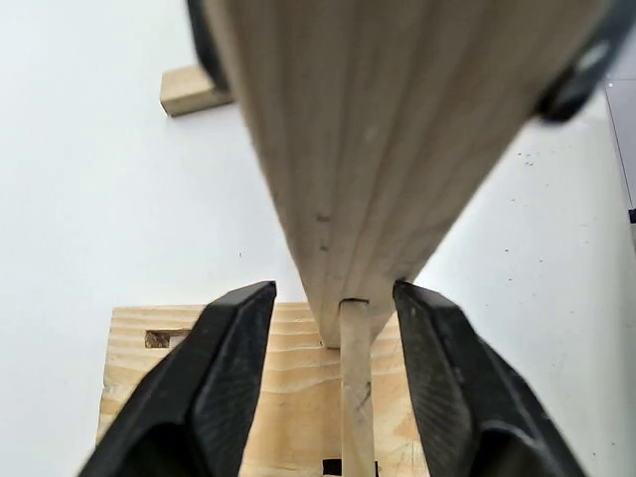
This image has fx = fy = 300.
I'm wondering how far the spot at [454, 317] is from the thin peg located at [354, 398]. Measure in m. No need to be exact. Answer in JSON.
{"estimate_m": 0.05}
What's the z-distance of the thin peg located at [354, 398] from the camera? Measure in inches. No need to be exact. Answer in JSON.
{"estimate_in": 4}
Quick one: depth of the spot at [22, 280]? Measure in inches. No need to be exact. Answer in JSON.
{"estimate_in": 11}
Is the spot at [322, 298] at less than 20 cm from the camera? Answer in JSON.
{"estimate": true}
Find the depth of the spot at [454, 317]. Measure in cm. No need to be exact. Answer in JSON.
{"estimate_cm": 7}
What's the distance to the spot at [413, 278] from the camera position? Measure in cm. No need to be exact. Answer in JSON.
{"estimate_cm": 10}
